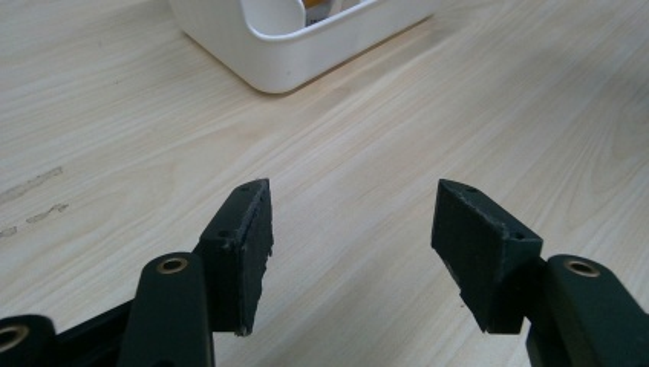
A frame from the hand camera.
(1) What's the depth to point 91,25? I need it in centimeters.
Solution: It's 27.2 cm away.
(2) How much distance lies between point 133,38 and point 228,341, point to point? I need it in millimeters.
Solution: Roughly 248 mm.
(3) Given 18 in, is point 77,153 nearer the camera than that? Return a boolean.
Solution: True
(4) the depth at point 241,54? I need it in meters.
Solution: Approximately 0.213 m.
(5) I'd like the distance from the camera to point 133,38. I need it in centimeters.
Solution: About 26.5 cm from the camera.
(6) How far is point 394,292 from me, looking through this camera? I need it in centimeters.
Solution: Depth: 16.2 cm.
